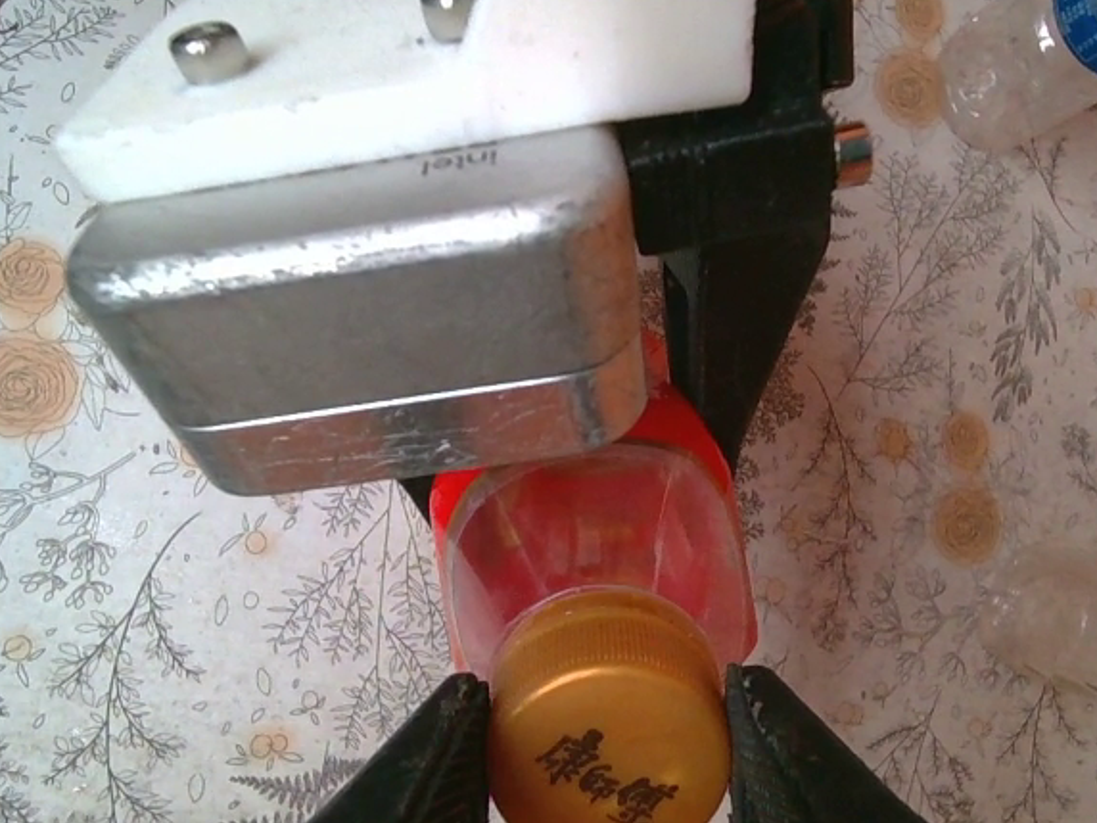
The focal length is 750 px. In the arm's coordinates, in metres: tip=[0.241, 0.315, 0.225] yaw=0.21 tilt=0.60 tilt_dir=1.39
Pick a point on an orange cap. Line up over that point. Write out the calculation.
Orange cap: at (608, 764)
Spot straight below the gripper: (607, 704)
Error right in the picture ≈ -0.002 m
Error up in the picture ≈ -0.006 m
Picture right, in the arm's axes = (cos(yaw), sin(yaw)) = (cos(0.21), sin(0.21)) = (0.978, 0.208)
Picture up, in the arm's axes = (-sin(yaw), cos(yaw)) = (-0.208, 0.978)
Move = error right × picture right + error up × picture up = -0.002 × (0.978, 0.208) + (-0.006) × (-0.208, 0.978) = (-0.001, -0.006) m
Target = tip + move = (0.241, 0.315) + (-0.001, -0.006) = (0.240, 0.309) m
Distance to move = √((-0.001)² + (-0.006)²) = 0.006 m
Lined up before moving (within 0.02 m)? 0.006 < 0.02, so yes
